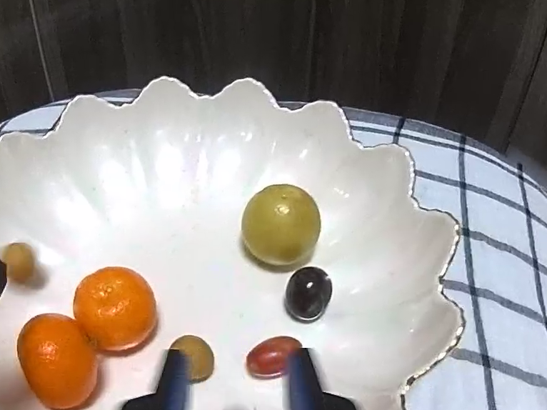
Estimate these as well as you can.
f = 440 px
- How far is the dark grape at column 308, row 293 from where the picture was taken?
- 9.1 inches.
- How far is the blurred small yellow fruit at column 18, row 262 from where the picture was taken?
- 9.3 inches.
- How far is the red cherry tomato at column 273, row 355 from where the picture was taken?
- 8.3 inches.
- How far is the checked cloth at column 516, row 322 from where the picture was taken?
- 9.4 inches.
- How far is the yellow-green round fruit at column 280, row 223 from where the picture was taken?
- 9.6 inches.
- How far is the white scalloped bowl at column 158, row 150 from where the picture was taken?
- 12.1 inches.
